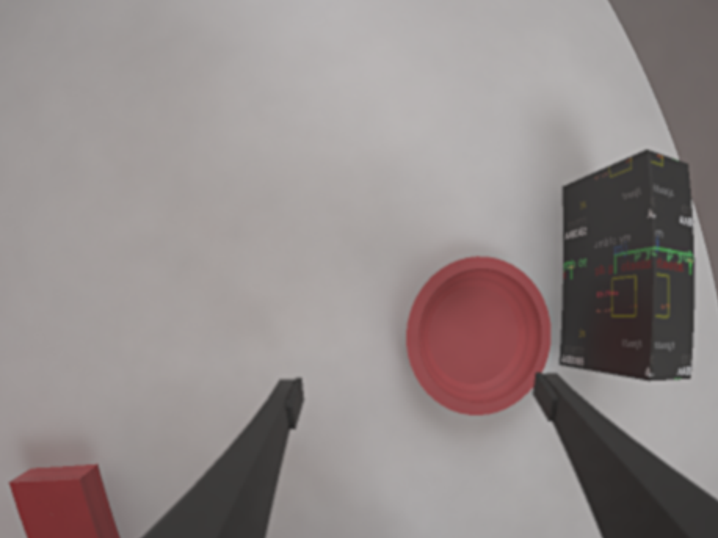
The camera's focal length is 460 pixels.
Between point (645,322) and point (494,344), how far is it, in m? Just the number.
0.062
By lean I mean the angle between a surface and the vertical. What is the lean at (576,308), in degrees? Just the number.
0
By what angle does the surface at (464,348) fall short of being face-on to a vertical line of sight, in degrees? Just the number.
0
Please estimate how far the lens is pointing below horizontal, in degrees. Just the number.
80
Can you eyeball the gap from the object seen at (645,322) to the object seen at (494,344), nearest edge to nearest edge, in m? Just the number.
0.011
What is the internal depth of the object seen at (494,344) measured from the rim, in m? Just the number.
0.008
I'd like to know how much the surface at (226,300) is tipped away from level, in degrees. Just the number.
0
